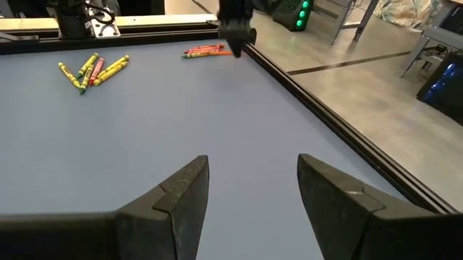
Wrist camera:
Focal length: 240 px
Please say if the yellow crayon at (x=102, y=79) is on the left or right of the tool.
left

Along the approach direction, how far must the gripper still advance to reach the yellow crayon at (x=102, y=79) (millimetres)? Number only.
331

